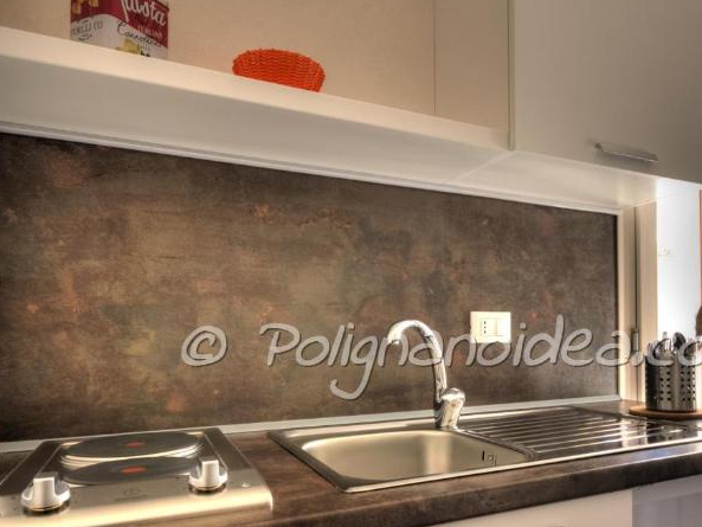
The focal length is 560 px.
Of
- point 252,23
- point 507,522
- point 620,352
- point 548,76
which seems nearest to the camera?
point 507,522

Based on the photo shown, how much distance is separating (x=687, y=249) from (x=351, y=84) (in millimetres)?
1265

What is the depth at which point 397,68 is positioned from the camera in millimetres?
1567

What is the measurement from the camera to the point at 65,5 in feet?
4.27

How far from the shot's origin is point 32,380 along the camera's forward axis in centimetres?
120

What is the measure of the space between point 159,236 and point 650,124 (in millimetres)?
1171

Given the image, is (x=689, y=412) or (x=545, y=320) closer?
(x=689, y=412)

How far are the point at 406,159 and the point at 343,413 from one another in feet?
2.13

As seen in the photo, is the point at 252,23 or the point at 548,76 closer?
the point at 548,76

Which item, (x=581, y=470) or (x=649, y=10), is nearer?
(x=581, y=470)

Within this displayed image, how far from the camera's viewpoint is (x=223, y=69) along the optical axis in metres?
1.40

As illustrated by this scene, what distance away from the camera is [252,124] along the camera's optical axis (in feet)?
3.88

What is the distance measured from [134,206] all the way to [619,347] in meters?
1.48

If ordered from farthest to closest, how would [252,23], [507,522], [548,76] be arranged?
1. [252,23]
2. [548,76]
3. [507,522]

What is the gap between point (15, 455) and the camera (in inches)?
44.5

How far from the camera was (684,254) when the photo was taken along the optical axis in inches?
71.0

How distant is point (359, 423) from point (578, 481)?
2.13ft

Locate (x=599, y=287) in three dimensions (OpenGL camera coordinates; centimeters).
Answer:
(82, -8, -175)

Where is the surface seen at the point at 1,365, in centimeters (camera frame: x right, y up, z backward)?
(-66, -20, -119)

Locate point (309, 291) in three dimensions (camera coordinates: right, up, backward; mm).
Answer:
(-94, -74, -1413)

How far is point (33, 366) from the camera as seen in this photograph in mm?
1207

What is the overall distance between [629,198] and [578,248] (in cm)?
22

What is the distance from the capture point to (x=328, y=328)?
4.66 feet
